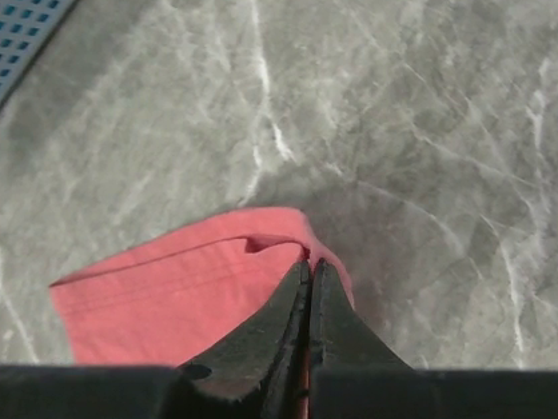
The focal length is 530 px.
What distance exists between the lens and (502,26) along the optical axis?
243 mm

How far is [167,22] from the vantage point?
31.1 cm

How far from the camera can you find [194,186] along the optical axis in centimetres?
30.7

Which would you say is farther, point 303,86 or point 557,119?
point 303,86

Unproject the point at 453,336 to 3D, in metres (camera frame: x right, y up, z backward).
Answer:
(0.087, -0.064, -0.255)

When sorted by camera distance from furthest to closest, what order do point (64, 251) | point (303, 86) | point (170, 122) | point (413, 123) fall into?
point (64, 251) → point (170, 122) → point (303, 86) → point (413, 123)

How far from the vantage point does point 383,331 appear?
268 mm

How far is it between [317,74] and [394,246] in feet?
0.326

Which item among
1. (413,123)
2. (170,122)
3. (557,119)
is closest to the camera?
(557,119)

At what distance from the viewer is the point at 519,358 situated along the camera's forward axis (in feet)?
0.797

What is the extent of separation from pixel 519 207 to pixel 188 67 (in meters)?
0.196

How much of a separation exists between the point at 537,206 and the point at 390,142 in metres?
0.078

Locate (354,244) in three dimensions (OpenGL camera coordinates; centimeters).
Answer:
(4.0, -1.8, -27.3)

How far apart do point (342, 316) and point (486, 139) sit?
18.0 cm

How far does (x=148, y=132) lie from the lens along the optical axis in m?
0.318

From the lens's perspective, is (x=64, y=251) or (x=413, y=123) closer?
(x=413, y=123)

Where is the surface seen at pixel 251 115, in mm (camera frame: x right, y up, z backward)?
(-14, 52, -293)

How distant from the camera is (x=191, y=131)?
12.10 inches

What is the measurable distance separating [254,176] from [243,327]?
0.199 m

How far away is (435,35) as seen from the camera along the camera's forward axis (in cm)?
25.5

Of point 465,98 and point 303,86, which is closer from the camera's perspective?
point 465,98

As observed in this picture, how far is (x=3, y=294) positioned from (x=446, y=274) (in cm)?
28.7

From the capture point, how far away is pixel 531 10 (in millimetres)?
238
